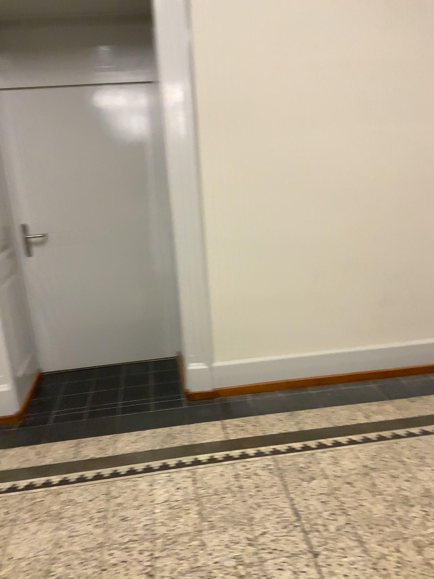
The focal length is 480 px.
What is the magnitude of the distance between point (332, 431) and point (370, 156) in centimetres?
160

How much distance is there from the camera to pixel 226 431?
8.70 ft

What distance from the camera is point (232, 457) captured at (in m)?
2.44

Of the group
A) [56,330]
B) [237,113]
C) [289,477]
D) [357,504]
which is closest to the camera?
[357,504]

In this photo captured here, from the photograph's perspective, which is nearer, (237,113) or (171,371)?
(237,113)

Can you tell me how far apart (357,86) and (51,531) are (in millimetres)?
2727

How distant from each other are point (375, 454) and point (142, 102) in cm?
256

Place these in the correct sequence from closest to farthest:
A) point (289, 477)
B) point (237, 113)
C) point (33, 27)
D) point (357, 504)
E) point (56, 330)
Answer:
1. point (357, 504)
2. point (289, 477)
3. point (237, 113)
4. point (33, 27)
5. point (56, 330)

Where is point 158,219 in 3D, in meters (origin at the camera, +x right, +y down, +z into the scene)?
(-0.40, -0.44, 3.30)

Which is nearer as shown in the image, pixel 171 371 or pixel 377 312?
pixel 377 312

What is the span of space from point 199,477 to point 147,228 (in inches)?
69.4

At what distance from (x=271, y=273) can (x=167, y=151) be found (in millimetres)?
956

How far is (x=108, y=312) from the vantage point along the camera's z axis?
354 cm

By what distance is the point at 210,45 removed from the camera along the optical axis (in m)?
2.55

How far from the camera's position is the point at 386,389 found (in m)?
3.01

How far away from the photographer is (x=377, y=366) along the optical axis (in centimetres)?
317

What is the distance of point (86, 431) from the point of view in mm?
2729

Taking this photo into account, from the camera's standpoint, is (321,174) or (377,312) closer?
(321,174)

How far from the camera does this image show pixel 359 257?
3.00 meters

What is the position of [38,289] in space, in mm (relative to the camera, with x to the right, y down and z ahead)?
(-1270, 45, 3422)

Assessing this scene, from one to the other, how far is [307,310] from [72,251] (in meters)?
1.68

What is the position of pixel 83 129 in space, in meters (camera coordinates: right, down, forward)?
(-0.88, -1.02, 3.18)

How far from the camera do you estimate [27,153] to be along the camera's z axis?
3154 millimetres
